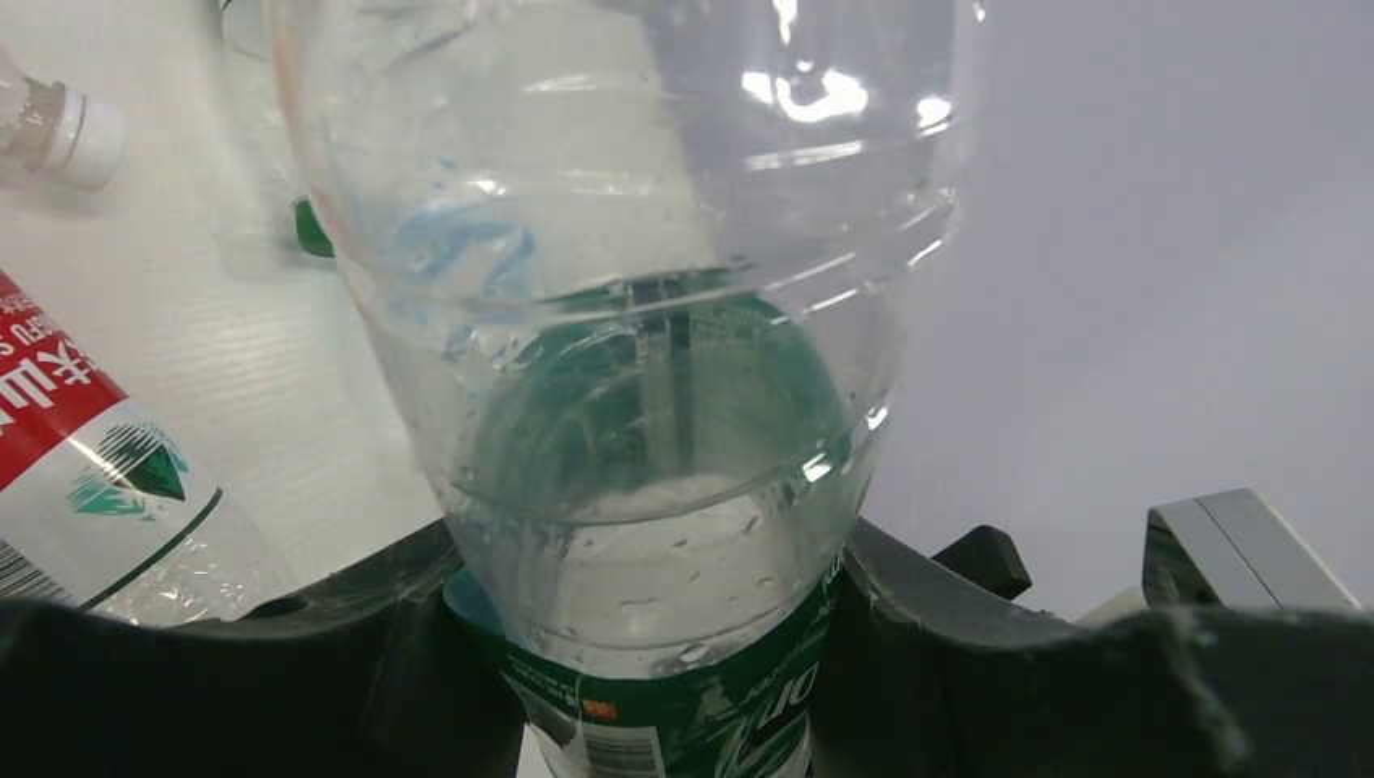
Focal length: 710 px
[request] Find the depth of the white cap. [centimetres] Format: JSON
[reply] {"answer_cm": 22.0}
